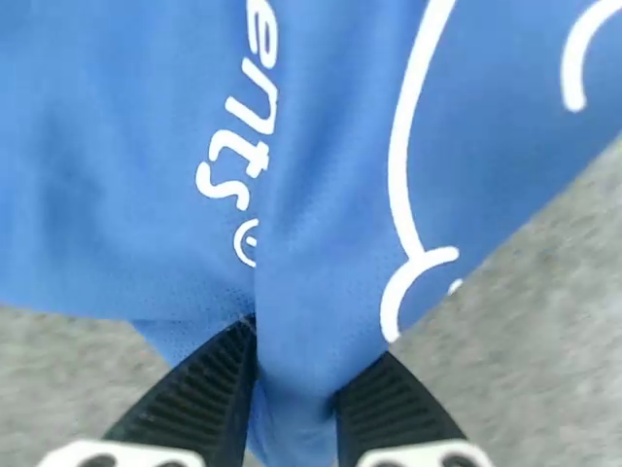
**Question:** Compute the depth of the spot at column 142, row 447 in camera coordinates. Don't use digits.
**Answer:** three inches

**Question:** What is the Euclidean distance between the spot at column 418, row 439 and the spot at column 142, row 447? Don't use digits.
**Answer:** two inches

**Question:** What's the straight distance from the spot at column 391, row 415 over to the spot at column 73, row 275? Don't use digits.
**Answer:** four inches

**Question:** Calculate the distance from the spot at column 364, row 408 to the spot at column 4, row 100. Don't use digits.
**Answer:** five inches

**Question:** Tell me the distance from the viewpoint to the spot at column 391, row 415. Don't use digits.
**Answer:** three inches

**Question:** Looking at this photo, what's the depth of the spot at column 418, row 439? Don't use digits.
**Answer:** three inches

**Question:** Does the camera see the spot at column 415, row 428 from a shorter distance than the spot at column 73, row 275? Write 1 for yes and 0 for no.
**Answer:** 1

**Question:** Which has the larger depth value, the spot at column 364, row 408 or the spot at column 4, row 100?
**Answer:** the spot at column 4, row 100

